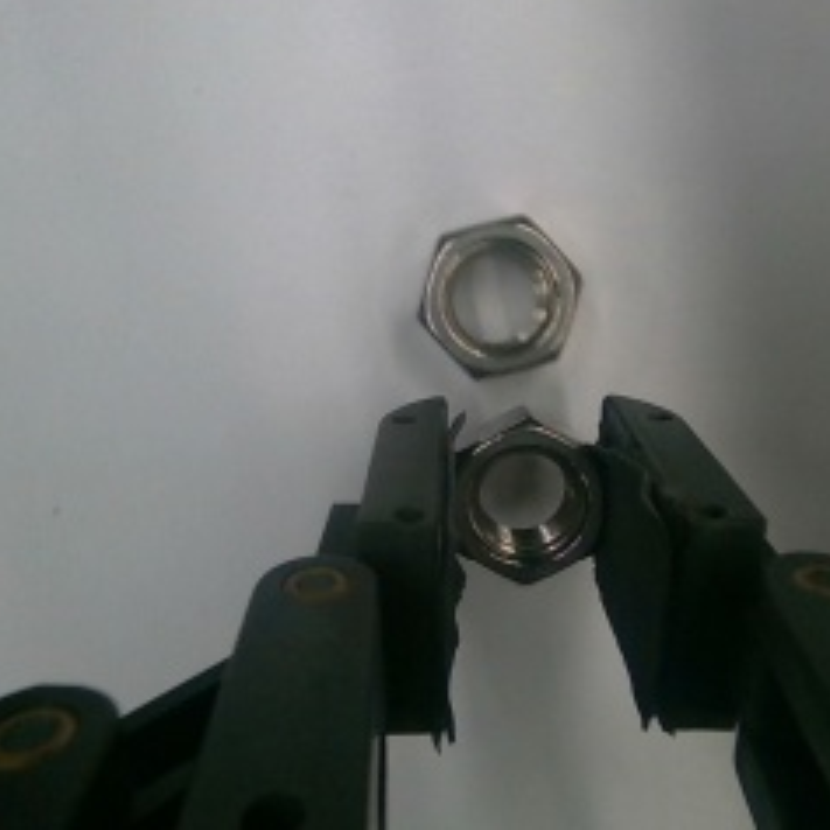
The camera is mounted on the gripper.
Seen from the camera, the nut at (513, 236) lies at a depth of 10.6 cm.
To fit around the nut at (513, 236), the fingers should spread 2.3 cm.
